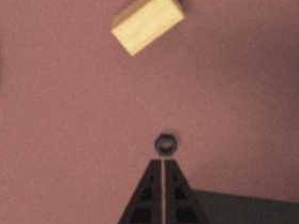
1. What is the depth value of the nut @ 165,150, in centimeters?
That's 43.1 centimeters.
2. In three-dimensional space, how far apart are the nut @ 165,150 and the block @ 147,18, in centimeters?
About 14.6 centimeters apart.
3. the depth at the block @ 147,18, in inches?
Approximately 13.2 inches.
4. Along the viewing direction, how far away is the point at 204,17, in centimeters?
It's roughly 37.4 centimeters from the lens.
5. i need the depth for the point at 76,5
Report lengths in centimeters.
About 36.7 centimeters from the camera.
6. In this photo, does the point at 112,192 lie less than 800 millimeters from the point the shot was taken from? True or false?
true
